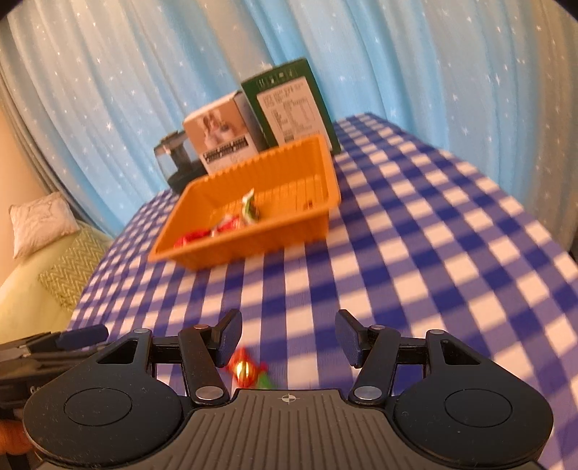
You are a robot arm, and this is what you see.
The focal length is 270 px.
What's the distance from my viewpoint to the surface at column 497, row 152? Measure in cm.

62.9

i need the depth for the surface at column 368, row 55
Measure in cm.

60.1

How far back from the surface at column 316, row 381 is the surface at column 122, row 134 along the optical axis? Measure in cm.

68.8

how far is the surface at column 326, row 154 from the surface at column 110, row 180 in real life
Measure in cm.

121.5

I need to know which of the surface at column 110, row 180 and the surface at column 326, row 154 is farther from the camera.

surface at column 110, row 180

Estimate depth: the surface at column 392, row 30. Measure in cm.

51.7

